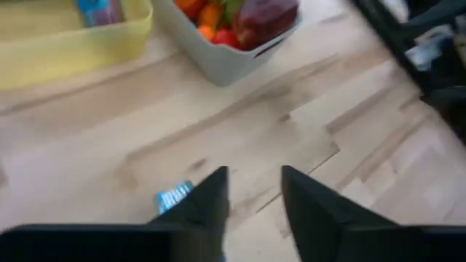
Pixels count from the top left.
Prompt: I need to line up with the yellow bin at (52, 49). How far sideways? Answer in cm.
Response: 18.9 cm left

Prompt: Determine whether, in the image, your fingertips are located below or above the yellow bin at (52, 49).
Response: below

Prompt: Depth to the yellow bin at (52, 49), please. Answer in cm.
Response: 22.8 cm

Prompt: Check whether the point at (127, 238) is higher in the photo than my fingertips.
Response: no

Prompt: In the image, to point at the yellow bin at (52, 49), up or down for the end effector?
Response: up

